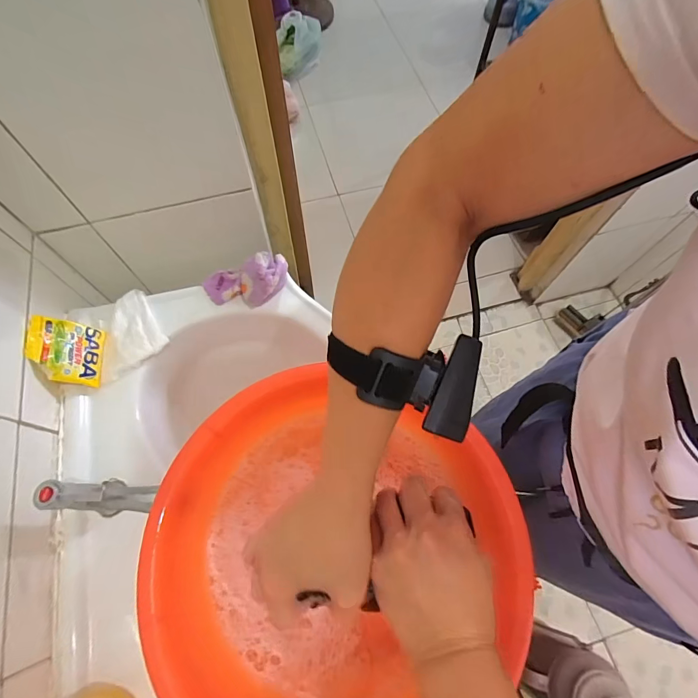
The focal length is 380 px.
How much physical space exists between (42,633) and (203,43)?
668 millimetres

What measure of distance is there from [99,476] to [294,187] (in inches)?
23.99

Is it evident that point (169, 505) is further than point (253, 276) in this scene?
No

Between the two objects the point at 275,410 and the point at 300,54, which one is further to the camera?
the point at 300,54

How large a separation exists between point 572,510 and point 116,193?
68.0 cm

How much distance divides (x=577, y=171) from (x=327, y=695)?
0.497 m

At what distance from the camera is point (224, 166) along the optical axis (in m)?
0.531

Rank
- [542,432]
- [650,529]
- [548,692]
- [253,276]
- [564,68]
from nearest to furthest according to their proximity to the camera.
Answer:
[564,68] → [650,529] → [542,432] → [253,276] → [548,692]

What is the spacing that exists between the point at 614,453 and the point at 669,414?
114 millimetres

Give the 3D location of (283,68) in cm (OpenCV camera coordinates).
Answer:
(-30.4, -130.9, 172.8)

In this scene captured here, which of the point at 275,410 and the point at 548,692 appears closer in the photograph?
the point at 275,410

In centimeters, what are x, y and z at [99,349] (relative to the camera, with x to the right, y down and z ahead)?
(-36.8, -0.1, 55.6)

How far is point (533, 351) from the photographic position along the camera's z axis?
130.8cm

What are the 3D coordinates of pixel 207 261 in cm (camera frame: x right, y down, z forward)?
(-28.1, -17.6, 74.9)

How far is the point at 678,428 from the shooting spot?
0.587 ft

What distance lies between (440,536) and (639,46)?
271mm

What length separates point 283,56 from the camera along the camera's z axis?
5.487 feet

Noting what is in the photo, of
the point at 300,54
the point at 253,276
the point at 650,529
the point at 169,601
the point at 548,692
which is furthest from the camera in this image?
the point at 300,54

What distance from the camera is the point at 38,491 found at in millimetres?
386

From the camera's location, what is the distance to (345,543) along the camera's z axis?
0.827 feet

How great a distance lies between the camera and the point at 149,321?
1.918ft

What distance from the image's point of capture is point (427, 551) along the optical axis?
26.2 cm

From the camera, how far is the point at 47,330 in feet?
1.677
